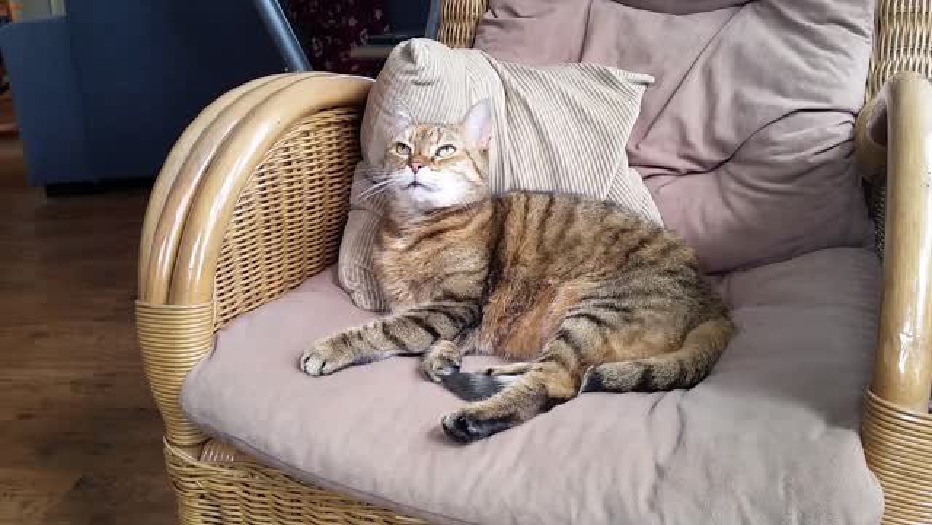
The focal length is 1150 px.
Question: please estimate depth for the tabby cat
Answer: 1.36 m

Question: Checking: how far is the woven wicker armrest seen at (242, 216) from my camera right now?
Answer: 1.28 m

